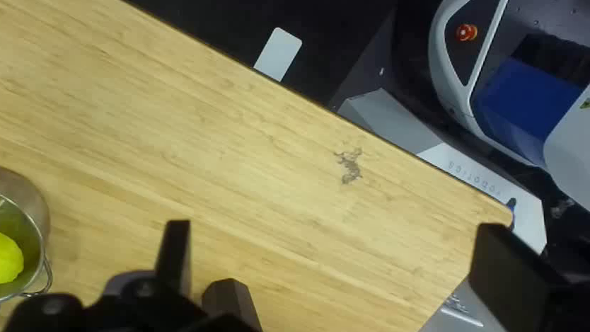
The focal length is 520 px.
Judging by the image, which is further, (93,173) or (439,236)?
(439,236)

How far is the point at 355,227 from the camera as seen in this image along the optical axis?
1.809 ft

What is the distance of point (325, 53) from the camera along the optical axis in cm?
140.2

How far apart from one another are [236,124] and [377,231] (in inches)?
7.78

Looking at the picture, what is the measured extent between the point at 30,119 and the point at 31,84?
0.105 ft

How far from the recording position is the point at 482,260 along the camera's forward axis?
0.162 meters

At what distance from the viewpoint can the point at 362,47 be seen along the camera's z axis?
1419 mm

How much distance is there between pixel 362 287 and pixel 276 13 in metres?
0.911

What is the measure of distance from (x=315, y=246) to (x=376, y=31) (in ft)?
3.227

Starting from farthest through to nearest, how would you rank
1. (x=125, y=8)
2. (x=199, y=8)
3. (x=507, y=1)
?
(x=199, y=8) → (x=507, y=1) → (x=125, y=8)

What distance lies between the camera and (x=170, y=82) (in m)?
0.440

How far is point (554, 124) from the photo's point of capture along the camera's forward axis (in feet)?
2.981

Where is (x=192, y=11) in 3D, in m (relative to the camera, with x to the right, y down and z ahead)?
(-0.255, -0.382, 1.271)

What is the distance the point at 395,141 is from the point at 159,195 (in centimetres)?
80.6

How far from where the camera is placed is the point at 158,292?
111 millimetres

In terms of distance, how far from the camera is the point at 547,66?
3.293ft

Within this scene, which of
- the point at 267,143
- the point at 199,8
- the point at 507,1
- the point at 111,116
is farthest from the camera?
the point at 199,8

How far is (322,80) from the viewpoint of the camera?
4.683 ft

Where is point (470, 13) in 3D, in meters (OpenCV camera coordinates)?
(0.364, -0.318, 1.139)

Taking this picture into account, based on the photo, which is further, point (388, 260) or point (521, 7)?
point (521, 7)

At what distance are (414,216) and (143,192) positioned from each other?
11.09 inches

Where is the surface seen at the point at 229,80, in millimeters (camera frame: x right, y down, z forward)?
(-57, -75, 450)

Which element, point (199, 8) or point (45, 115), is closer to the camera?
point (45, 115)
